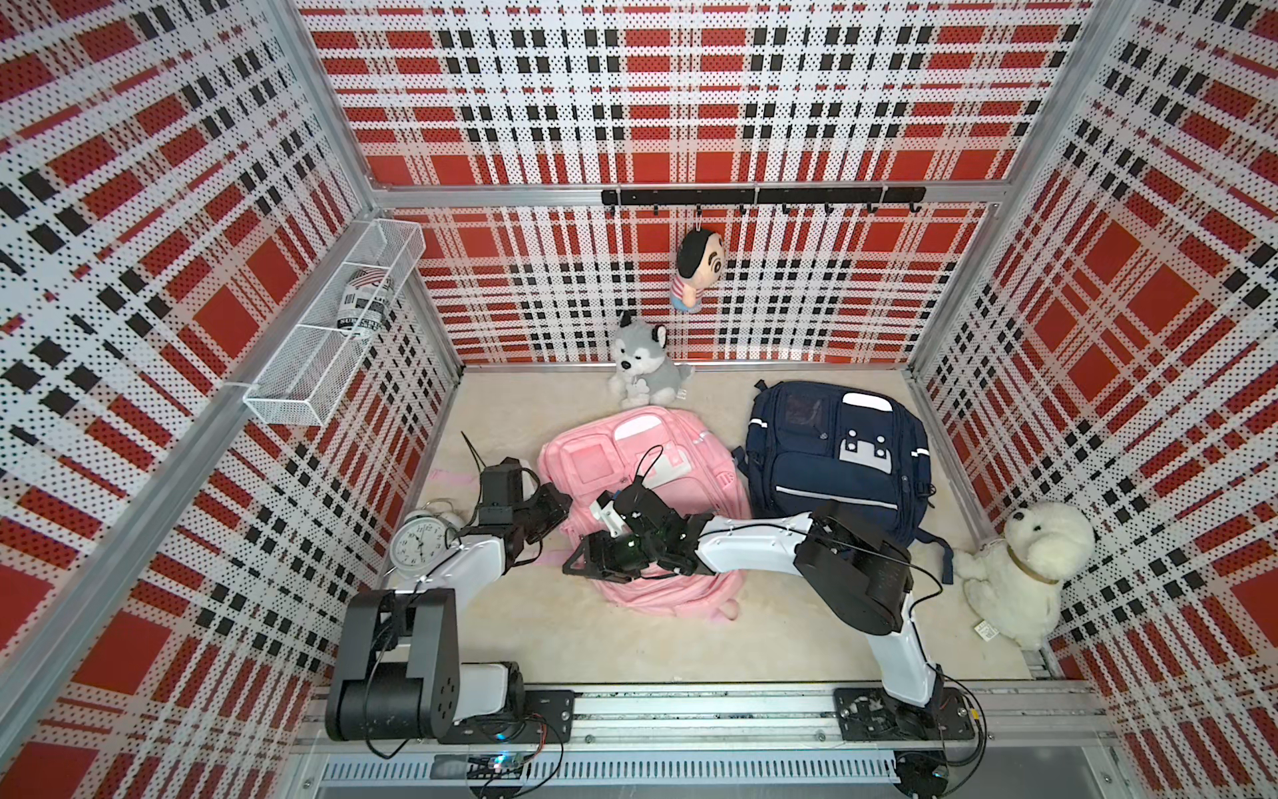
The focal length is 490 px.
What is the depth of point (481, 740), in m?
0.725
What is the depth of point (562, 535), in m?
0.882
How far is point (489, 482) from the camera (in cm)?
71.3
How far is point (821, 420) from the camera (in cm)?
108.1
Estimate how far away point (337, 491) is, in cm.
84.2
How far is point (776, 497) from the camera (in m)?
0.947
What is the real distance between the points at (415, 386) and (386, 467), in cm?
20.8
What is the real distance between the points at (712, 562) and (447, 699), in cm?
34.2
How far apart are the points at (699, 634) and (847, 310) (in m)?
0.808
